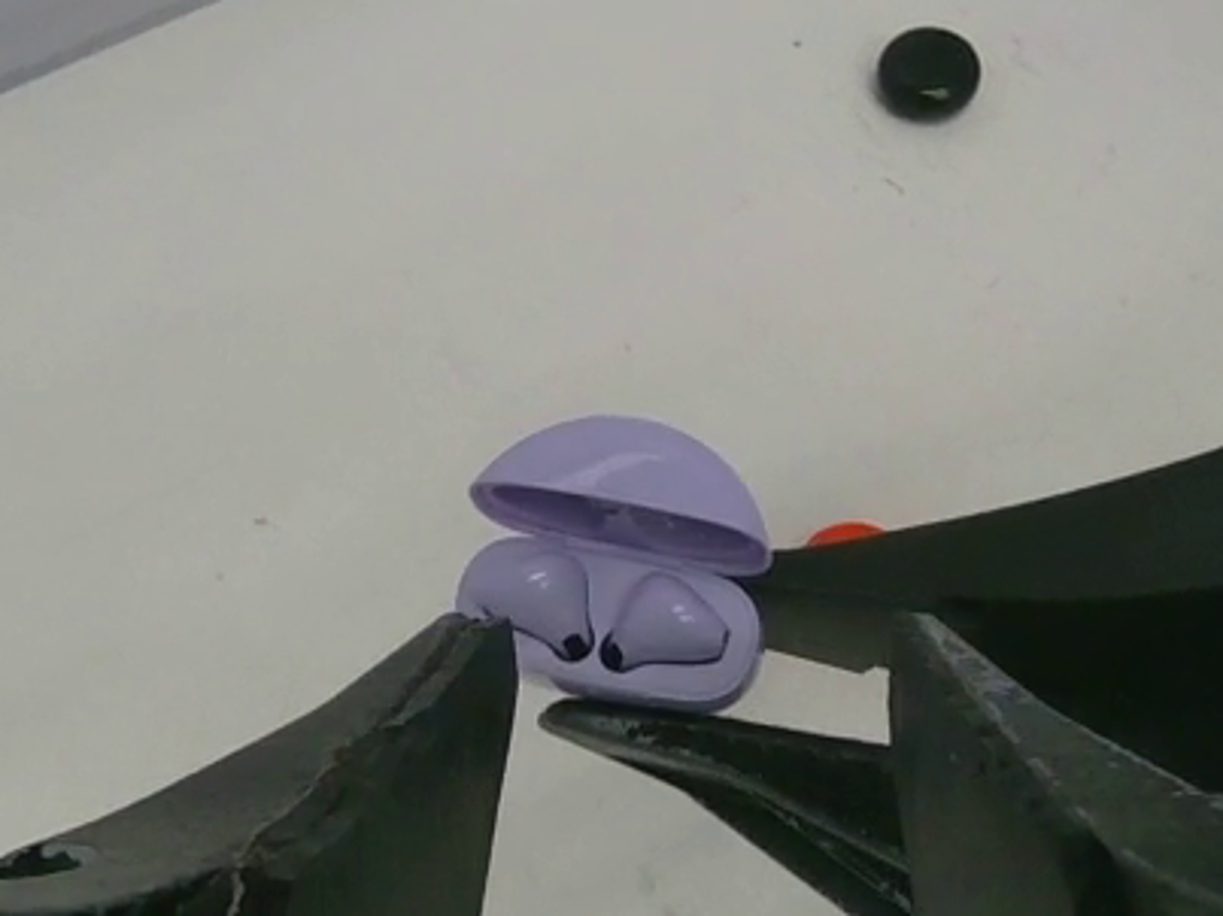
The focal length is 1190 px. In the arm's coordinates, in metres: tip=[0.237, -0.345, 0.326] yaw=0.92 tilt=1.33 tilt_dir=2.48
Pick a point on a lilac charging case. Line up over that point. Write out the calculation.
Lilac charging case: pixel (626, 511)
Going straight down, the gripper lands at: (693, 724)
Offset right in the picture ≈ -0.010 m
Offset up in the picture ≈ 0.026 m
Picture right, in the arm's axes = (cos(yaw), sin(yaw)) = (cos(0.92), sin(0.92)) = (0.606, 0.796)
Picture up, in the arm's axes = (-sin(yaw), cos(yaw)) = (-0.796, 0.606)
Move = offset right * picture right + offset up * picture up = -0.010 * (0.606, 0.796) + 0.026 * (-0.796, 0.606) = (-0.027, 0.008) m
Target = tip + move = (0.237, -0.345) + (-0.027, 0.008) = (0.210, -0.337) m
Length of the move = sqrt((-0.027)^2 + 0.008^2) = 0.028 m
Lined up before the move (within 0.02 m)? 0.028 >= 0.02, so no
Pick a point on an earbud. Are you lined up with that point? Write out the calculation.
Earbud: pixel (669, 626)
Going straight down, the gripper lands at: (693, 724)
Offset right in the picture ≈ -0.003 m
Offset up in the picture ≈ 0.013 m
Picture right, in the arm's axes = (cos(yaw), sin(yaw)) = (cos(0.92), sin(0.92)) = (0.606, 0.796)
Picture up, in the arm's axes = (-sin(yaw), cos(yaw)) = (-0.796, 0.606)
Move = offset right * picture right + offset up * picture up = -0.003 * (0.606, 0.796) + 0.013 * (-0.796, 0.606) = (-0.012, 0.005) m
Target = tip + move = (0.237, -0.345) + (-0.012, 0.005) = (0.225, -0.340) m
Length of the move = sqrt((-0.012)^2 + 0.005^2) = 0.013 m
Lined up (within 0.02 m)? 0.013 < 0.02, so yes
